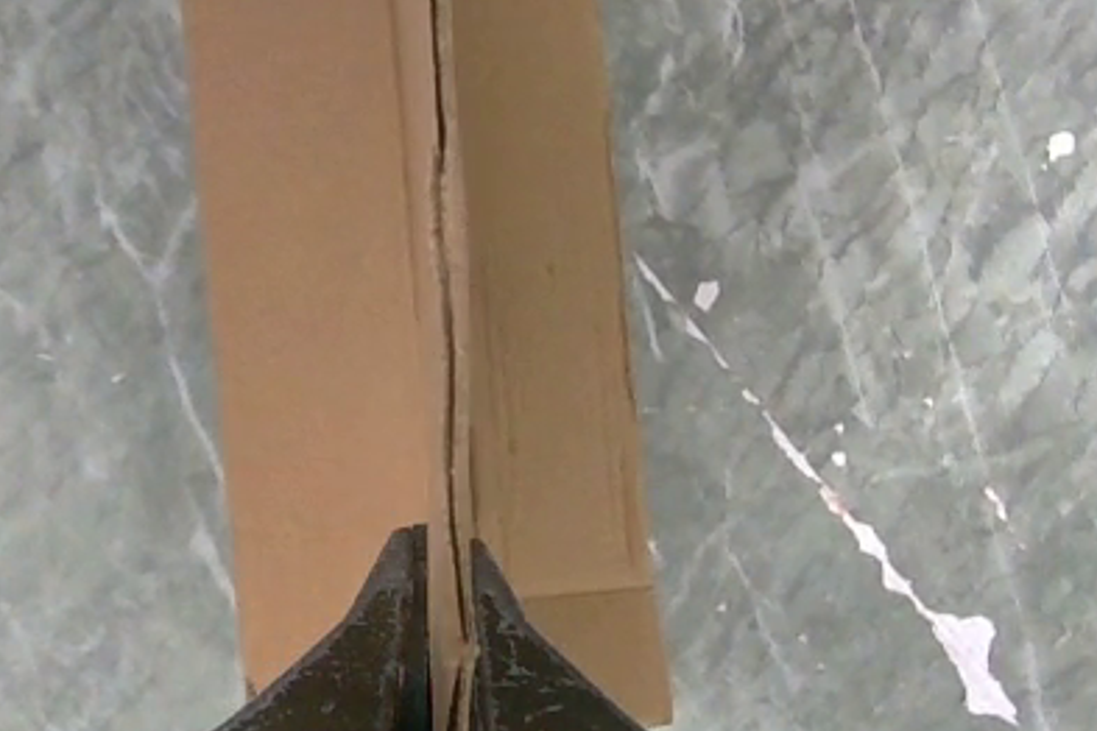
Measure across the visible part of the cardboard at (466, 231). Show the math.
Actual span ~ 11.5 cm
Opposite edges: (209, 256), (614, 217)
Apparent span = sqrt((614 - 209)**2 + (256 - 217)**2) = 407 px
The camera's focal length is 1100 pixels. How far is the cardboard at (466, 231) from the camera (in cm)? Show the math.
Depth = focal length * actual span / apparent span = 1100 * 11.5 / 407 = 31.1 cm
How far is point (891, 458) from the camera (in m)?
0.312
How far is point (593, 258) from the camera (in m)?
0.309
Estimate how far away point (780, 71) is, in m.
0.311
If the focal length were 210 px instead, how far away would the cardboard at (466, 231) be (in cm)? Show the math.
Depth = focal length * actual span / apparent span = 210 * 11.5 / 407 = 5.9 cm
